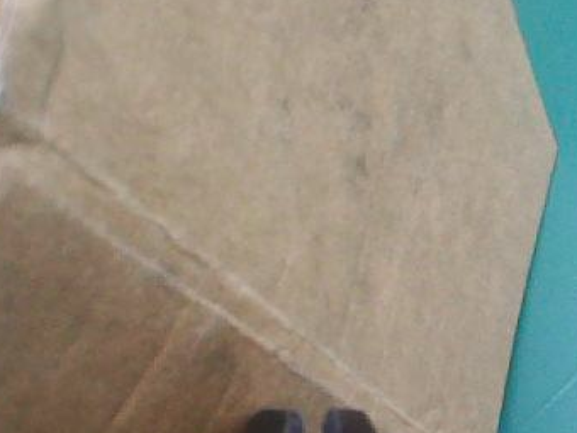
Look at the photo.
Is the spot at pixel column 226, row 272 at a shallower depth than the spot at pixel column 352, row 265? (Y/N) Y
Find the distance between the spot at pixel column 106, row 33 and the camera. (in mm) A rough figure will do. 86 millimeters or so.
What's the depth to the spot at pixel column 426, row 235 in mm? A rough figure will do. Approximately 163 millimeters.
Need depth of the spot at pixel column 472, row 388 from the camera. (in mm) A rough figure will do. About 201 millimeters from the camera.
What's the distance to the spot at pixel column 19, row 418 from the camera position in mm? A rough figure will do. About 89 millimeters from the camera.
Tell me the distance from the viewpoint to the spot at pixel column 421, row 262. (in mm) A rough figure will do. Depth: 163 millimeters.
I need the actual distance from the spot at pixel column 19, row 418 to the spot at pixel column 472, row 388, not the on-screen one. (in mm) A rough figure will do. Somewhere around 135 millimeters.
